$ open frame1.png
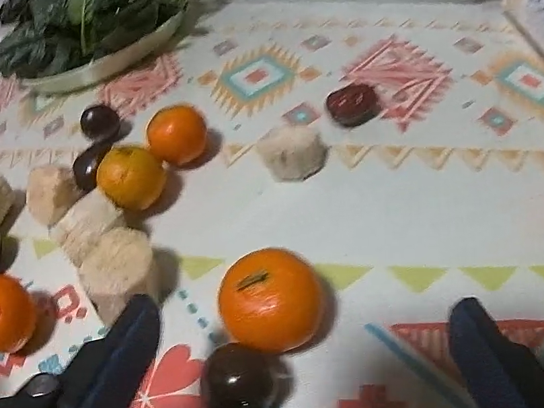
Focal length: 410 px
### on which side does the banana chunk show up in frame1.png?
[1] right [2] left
2

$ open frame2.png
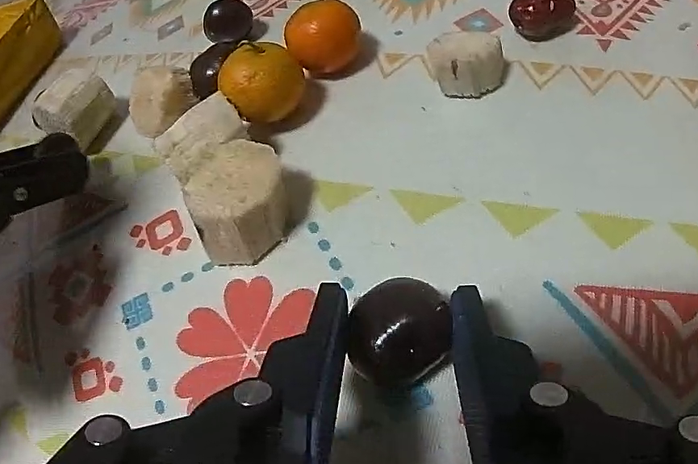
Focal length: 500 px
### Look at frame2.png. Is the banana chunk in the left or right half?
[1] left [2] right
2

